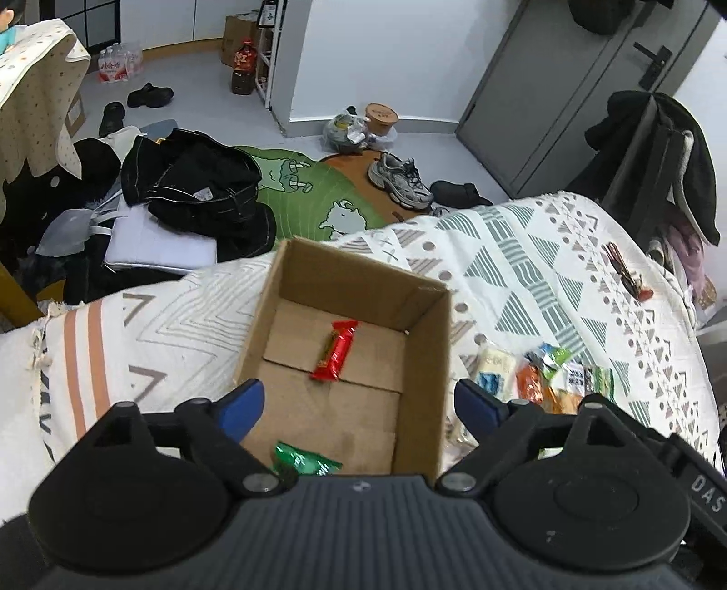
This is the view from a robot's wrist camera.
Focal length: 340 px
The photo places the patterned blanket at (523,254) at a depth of forty-eight centimetres.
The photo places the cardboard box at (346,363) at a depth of thirty-two centimetres.
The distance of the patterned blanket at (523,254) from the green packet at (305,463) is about forty-three centimetres.
